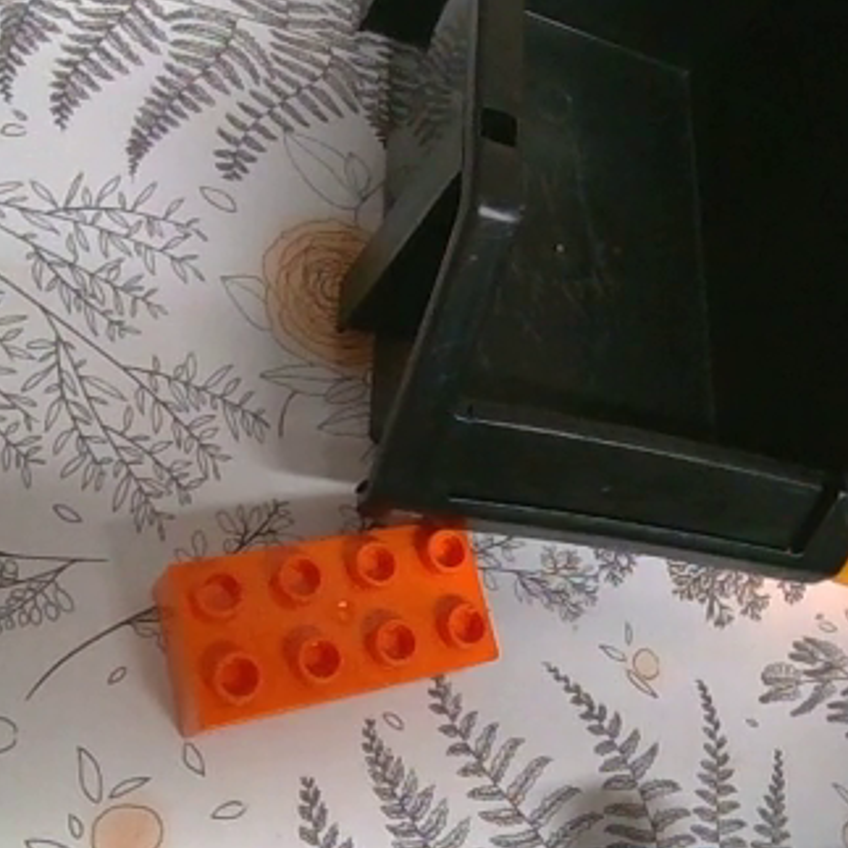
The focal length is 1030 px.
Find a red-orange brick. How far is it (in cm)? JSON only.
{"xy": [326, 628], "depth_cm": 19.9}
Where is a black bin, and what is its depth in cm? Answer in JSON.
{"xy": [697, 237], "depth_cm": 30.2}
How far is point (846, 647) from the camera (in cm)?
27.9
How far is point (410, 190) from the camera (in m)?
0.207
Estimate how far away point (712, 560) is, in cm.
23.4
